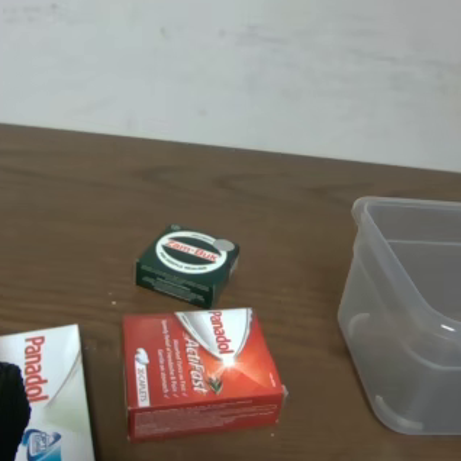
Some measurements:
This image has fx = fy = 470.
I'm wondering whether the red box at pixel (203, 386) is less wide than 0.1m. Yes.
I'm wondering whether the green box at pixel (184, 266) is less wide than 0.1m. Yes.
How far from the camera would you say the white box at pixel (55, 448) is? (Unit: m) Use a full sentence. Relative to the camera, the white box at pixel (55, 448) sits at a depth of 0.221m.
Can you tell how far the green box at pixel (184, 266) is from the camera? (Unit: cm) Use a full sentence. The depth of the green box at pixel (184, 266) is 35.8cm.
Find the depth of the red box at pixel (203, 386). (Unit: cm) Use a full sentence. Seen from the camera, the red box at pixel (203, 386) lies at a depth of 26.1cm.
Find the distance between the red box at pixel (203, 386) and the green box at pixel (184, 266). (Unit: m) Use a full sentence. The direct distance between the red box at pixel (203, 386) and the green box at pixel (184, 266) works out to 0.115m.
